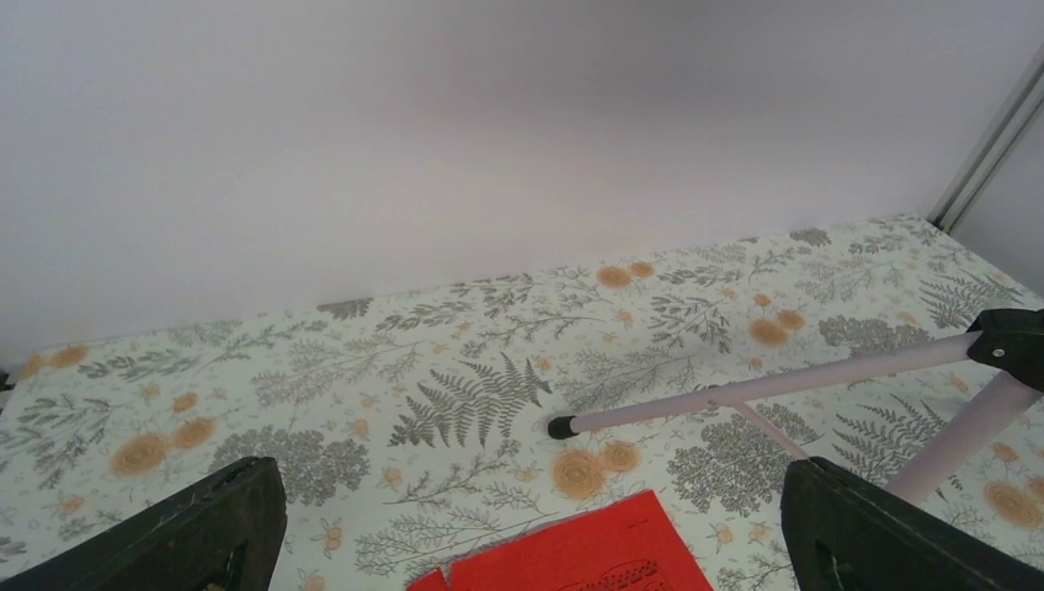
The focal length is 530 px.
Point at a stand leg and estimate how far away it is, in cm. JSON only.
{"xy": [941, 351], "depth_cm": 26.7}
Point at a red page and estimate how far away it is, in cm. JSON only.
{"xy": [618, 550], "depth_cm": 39.7}
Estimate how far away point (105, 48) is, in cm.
37.7
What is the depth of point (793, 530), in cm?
9.1
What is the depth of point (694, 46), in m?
0.506
